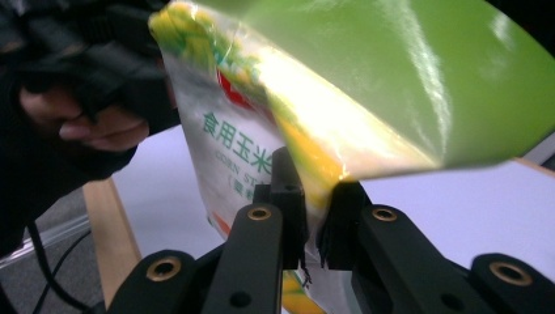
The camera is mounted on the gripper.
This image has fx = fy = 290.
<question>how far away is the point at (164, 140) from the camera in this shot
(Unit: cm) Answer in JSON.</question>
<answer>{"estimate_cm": 55.4}</answer>
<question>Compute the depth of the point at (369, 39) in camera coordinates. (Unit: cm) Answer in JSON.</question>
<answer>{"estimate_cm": 8.7}</answer>
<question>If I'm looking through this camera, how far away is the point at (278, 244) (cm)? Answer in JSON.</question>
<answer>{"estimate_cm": 6.0}</answer>
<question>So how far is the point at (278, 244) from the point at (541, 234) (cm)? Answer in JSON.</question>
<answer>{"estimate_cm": 40.9}</answer>
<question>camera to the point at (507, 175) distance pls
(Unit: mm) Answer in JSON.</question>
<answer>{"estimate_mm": 397}</answer>
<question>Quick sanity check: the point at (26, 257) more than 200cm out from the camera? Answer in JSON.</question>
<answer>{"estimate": false}</answer>
